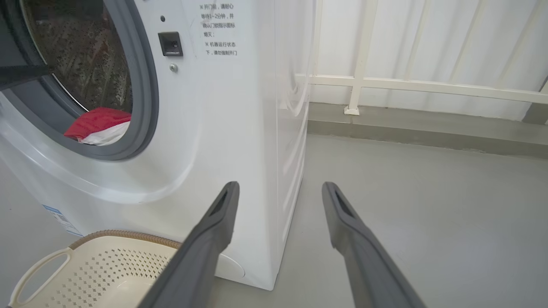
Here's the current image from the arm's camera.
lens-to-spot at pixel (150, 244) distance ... 0.415 m
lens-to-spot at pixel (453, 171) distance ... 0.790 m
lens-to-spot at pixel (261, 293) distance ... 0.456 m
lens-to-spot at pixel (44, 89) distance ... 0.361 m
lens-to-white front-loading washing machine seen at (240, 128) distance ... 0.220 m
